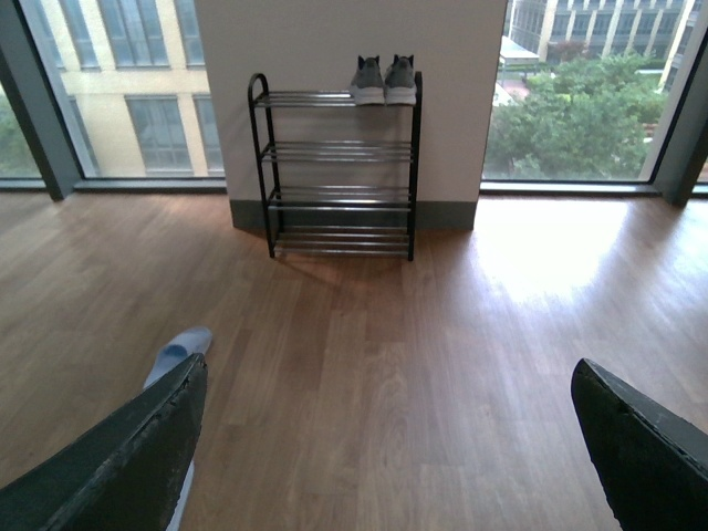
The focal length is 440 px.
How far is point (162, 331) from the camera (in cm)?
107.0
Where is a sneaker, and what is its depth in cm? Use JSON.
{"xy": [367, 83], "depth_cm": 121.1}
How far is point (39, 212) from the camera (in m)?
1.61
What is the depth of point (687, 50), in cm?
158.4
